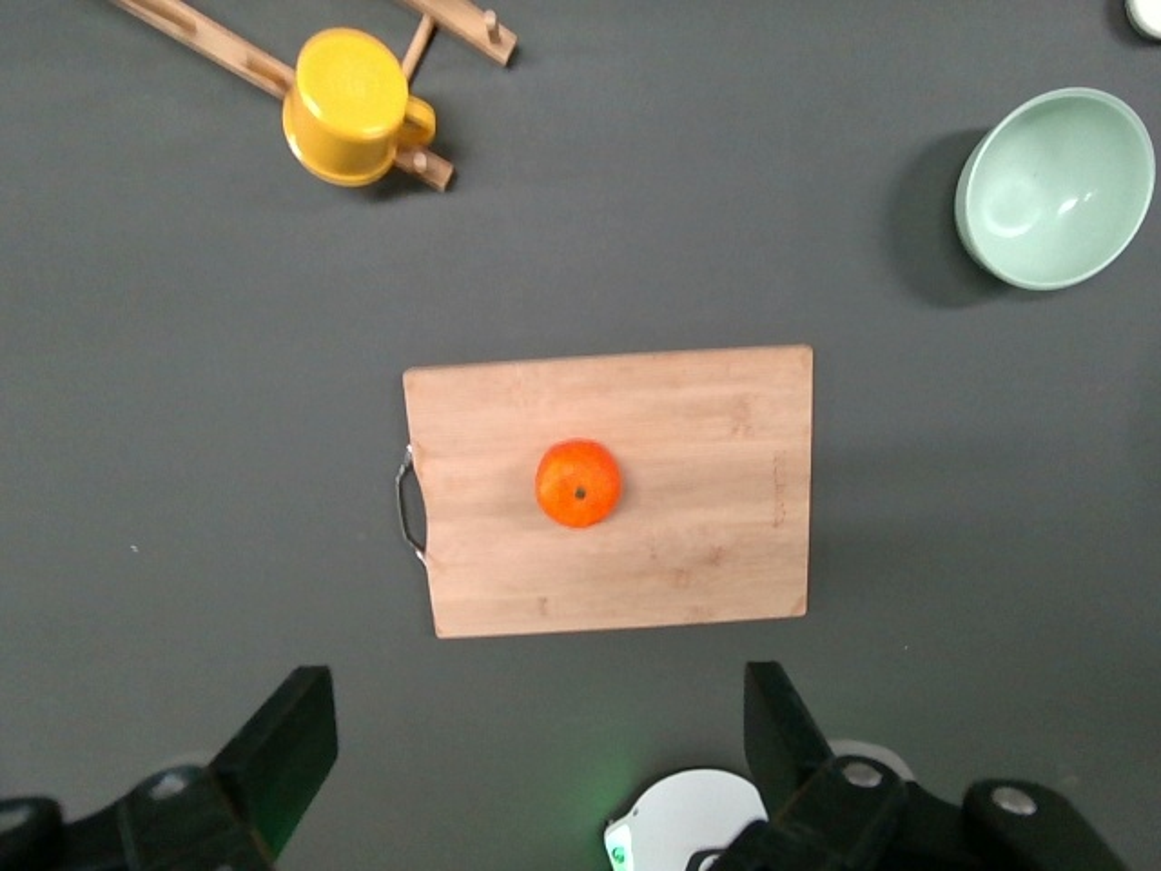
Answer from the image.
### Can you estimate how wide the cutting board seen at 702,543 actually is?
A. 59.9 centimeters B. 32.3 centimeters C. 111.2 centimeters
B.

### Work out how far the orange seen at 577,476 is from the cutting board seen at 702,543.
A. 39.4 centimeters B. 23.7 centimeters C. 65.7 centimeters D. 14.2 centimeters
D.

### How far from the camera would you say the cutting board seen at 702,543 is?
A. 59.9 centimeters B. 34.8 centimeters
A.

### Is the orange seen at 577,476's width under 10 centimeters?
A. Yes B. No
A.

